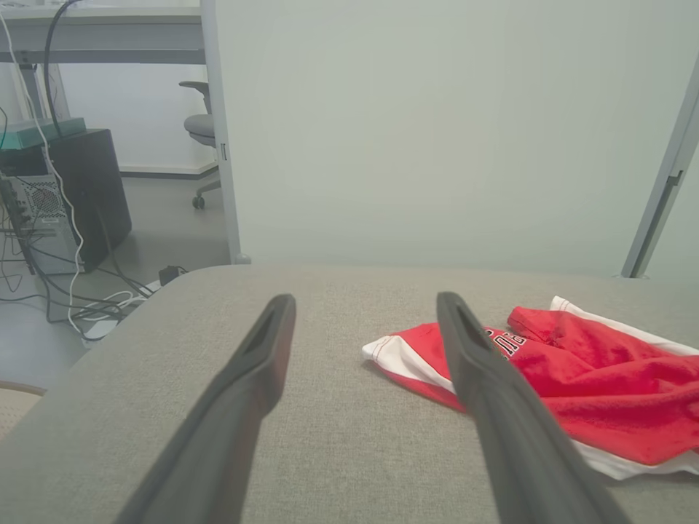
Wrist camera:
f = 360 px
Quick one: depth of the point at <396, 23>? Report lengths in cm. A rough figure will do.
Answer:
69 cm
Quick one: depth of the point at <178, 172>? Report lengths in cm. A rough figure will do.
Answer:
289 cm
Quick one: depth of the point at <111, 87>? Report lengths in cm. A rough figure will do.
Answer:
268 cm
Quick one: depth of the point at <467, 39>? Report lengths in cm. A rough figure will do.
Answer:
69 cm
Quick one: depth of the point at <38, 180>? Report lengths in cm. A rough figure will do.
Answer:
119 cm
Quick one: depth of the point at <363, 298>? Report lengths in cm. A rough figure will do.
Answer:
46 cm
